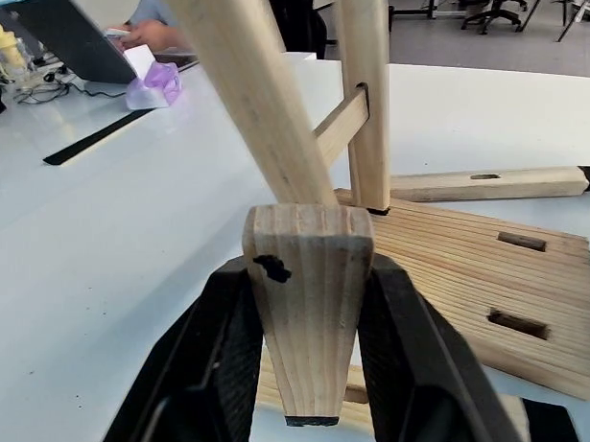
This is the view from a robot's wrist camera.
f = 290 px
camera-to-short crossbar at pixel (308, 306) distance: 3.1 inches
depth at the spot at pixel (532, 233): 9.8 inches
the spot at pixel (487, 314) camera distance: 7.9 inches
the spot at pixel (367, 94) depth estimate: 9.6 inches
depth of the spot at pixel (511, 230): 10.0 inches
